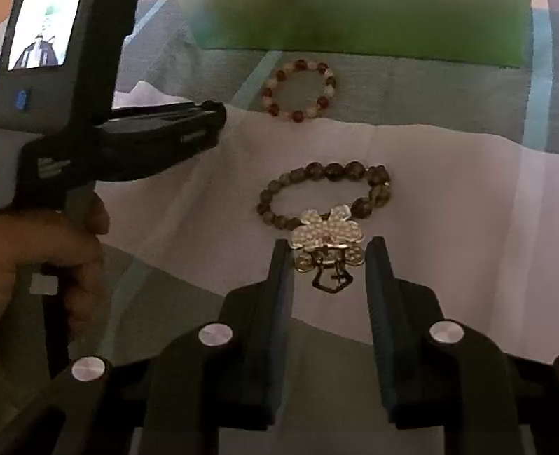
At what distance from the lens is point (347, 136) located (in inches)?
10.27

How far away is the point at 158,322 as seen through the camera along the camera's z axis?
0.234 m

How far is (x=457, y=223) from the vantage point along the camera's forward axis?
0.210 m

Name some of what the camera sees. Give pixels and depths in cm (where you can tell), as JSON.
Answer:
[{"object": "pearl flower brooch", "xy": [328, 236], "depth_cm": 12.1}, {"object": "dark bead bracelet", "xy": [319, 171]}, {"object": "red-and-white bracelet", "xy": [300, 89]}, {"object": "green box", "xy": [359, 22], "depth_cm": 26.7}]

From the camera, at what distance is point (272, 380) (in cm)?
7.9

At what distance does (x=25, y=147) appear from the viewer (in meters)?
0.133

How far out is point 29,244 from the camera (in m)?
0.153

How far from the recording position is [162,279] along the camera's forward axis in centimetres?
24.8

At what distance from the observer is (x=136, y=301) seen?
0.245 m

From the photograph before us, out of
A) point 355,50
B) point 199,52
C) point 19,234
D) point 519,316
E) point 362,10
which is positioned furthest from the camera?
point 199,52

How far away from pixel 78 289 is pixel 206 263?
78 millimetres

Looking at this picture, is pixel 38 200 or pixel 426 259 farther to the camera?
pixel 426 259

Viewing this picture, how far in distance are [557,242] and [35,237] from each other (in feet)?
0.784

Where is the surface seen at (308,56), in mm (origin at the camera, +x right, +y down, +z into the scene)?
(21, -130, 311)

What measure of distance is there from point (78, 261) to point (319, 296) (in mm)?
117

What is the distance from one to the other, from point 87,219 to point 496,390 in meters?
0.182

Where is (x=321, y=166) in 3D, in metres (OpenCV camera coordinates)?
(0.025, -0.036, 0.252)

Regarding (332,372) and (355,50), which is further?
(355,50)
